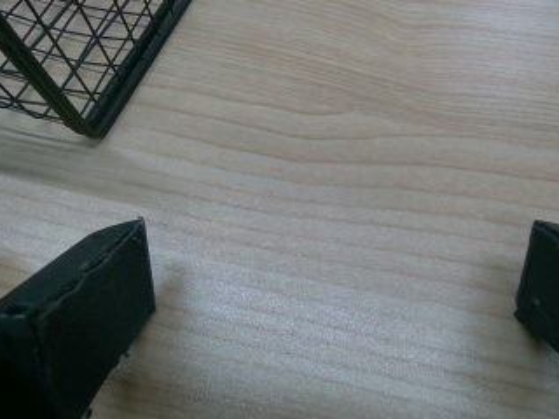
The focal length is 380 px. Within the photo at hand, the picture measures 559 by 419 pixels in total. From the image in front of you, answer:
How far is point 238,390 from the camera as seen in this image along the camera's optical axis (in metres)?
0.09

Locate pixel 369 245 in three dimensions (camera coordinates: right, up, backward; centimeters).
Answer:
(2.4, -1.0, -10.2)

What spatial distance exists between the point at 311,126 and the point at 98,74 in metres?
0.08

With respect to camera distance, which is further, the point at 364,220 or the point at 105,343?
the point at 364,220

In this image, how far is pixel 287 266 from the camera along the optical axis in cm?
10.1

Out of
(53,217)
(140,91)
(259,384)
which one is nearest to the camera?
(259,384)

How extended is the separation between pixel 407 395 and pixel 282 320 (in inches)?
1.33

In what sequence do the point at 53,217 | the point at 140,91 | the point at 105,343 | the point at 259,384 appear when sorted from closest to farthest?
the point at 105,343, the point at 259,384, the point at 53,217, the point at 140,91

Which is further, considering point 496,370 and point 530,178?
point 530,178

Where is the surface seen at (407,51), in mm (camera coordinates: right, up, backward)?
(46, 57, -134)

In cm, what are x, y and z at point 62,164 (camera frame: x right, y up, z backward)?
(-6.6, 1.4, -12.0)

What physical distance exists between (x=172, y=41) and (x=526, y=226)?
0.439ft

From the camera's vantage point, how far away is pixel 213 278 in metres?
0.10

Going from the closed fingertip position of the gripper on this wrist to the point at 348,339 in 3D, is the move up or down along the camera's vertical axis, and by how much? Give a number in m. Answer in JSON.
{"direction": "down", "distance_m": 0.025}

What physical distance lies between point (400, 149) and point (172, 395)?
0.299 ft

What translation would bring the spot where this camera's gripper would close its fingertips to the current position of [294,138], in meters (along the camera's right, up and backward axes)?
(-0.011, 0.029, -0.007)

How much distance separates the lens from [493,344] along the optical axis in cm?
8.8

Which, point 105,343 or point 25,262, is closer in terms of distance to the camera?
point 105,343

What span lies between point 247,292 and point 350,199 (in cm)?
3.9

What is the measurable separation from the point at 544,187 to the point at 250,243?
0.284 feet

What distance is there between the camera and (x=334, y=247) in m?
0.10

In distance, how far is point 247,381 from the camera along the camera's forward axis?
0.09 meters

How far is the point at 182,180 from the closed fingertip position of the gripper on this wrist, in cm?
4.7

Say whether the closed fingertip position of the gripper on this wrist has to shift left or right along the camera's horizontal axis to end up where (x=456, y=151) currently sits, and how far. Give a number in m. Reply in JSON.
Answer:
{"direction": "right", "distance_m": 0.039}

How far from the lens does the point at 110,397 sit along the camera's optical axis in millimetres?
89

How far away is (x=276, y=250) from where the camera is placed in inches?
4.04

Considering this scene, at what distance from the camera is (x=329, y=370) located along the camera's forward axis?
0.09 metres
